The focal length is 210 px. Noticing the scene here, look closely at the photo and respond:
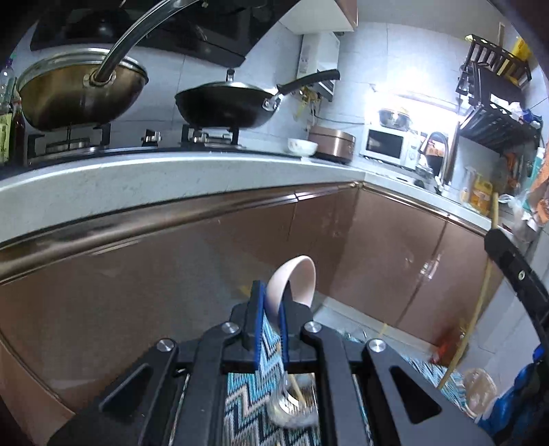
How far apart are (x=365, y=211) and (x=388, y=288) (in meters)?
0.411

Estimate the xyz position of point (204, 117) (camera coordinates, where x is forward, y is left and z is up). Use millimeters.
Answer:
(489, 181, 305)

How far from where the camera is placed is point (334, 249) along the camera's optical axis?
0.881 meters

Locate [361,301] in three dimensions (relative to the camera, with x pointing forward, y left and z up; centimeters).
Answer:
(103.3, -49.1, -38.5)

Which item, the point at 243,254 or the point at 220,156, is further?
the point at 243,254

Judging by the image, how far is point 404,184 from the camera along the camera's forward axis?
781mm

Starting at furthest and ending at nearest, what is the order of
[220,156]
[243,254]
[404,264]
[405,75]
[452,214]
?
[405,75]
[404,264]
[452,214]
[243,254]
[220,156]

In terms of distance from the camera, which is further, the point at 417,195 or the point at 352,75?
the point at 352,75

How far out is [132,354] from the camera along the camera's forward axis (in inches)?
8.55

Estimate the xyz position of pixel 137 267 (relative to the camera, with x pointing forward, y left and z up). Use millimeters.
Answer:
(200, 151, -40)

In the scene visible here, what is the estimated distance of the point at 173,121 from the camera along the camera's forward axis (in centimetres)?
67.2

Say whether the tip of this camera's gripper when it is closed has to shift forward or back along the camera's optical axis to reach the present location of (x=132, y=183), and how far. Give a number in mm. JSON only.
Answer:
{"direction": "forward", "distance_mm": 34}

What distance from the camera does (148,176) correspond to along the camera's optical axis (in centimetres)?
17.6

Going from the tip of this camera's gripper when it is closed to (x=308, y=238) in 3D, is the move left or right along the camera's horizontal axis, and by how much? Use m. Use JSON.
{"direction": "right", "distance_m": 0.104}

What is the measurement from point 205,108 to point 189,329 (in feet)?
1.656

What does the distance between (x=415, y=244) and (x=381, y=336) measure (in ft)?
1.819

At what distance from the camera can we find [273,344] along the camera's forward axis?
15.35 inches

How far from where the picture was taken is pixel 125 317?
0.200 m

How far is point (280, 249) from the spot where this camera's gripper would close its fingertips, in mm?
340

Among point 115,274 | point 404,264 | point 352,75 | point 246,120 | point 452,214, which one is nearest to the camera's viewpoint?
point 115,274

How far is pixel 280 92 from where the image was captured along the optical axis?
1.497 feet

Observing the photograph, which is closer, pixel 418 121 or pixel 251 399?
pixel 251 399

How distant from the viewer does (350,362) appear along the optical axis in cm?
6.3

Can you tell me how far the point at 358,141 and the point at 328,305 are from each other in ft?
3.717

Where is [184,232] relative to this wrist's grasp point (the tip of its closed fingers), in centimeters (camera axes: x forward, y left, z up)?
(11.1, 10.6, 3.4)

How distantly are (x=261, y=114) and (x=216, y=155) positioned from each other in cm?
33.4

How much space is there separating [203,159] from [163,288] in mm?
169
